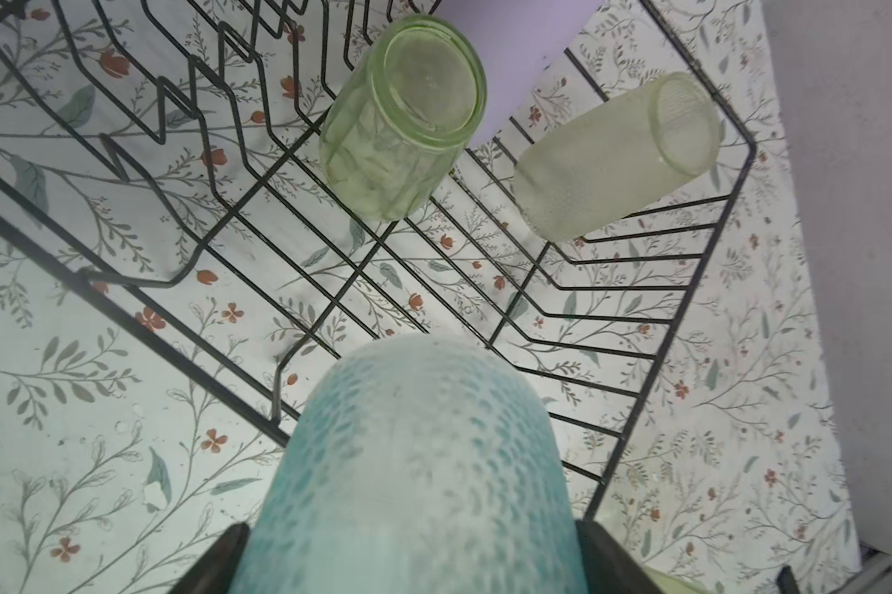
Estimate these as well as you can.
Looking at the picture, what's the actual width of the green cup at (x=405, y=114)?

65 millimeters

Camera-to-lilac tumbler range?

202 millimeters

